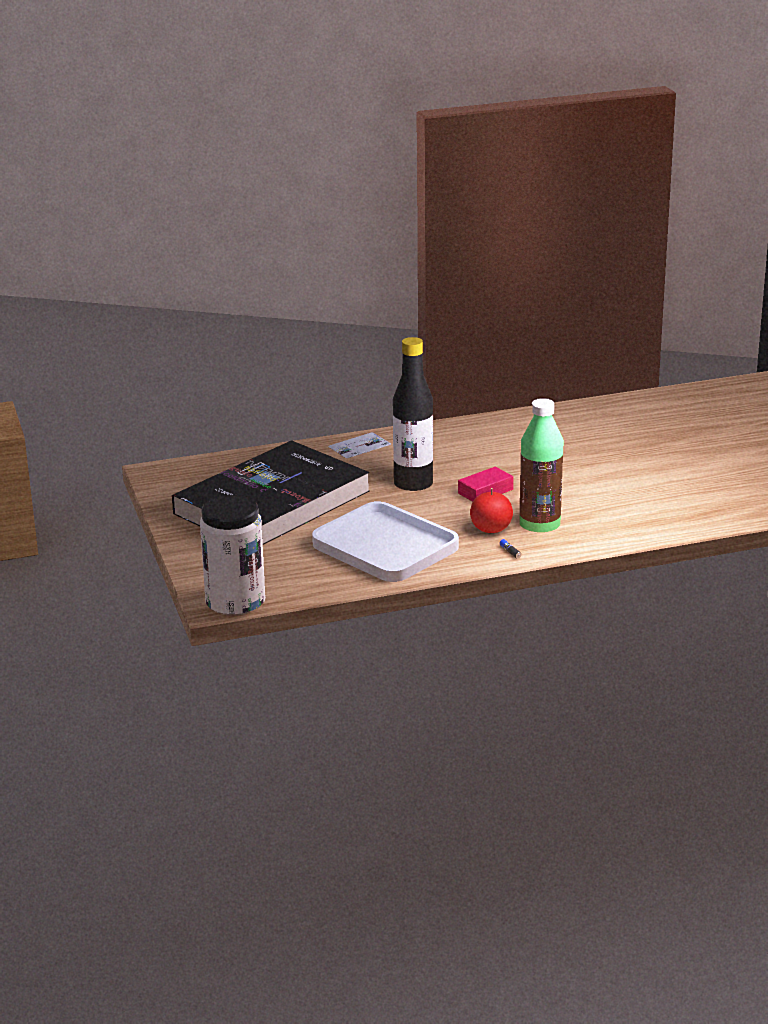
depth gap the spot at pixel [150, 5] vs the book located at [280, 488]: 7.8 feet.
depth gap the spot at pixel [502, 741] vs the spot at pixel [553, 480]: 2.9 feet.
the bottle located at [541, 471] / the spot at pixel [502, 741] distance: 3.4 feet.
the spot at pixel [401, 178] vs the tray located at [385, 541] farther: The spot at pixel [401, 178].
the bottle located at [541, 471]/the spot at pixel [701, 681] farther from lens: The spot at pixel [701, 681].
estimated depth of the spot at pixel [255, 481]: 9.0 feet.
